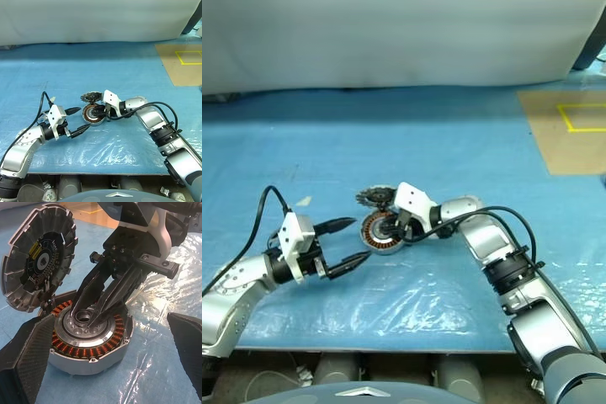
[request] What's the distance to the spot at pixel (91, 296) from the camera position, in inches?
[reply] 6.7
[request] Estimate depth: the finned disc @ (38, 253). (Unit: inches)
[reply] 5.1
[request] depth of the spot at pixel (195, 267)
(Unit: inches)
[reply] 13.6
[request] Which one is more in the foreground, the spot at pixel (72, 375) or the spot at pixel (33, 247)?
[reply] spot at pixel (33, 247)
